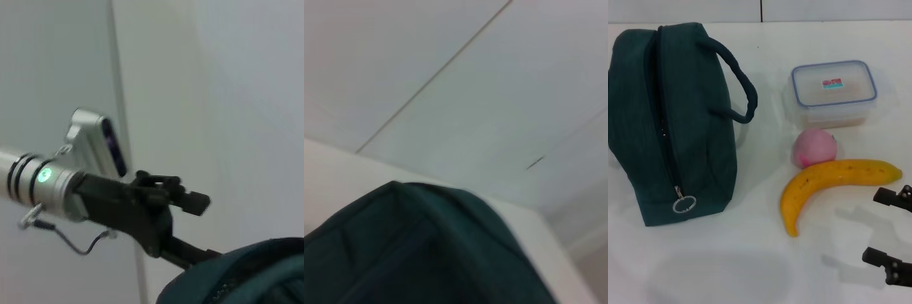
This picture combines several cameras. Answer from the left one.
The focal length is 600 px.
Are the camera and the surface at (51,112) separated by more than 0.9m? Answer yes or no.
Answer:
yes
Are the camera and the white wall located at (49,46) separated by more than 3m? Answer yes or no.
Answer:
no
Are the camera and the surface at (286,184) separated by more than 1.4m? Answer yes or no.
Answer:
no
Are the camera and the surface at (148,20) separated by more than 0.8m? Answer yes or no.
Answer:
yes
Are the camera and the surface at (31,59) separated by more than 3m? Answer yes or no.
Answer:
no
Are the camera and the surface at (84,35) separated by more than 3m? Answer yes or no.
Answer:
no
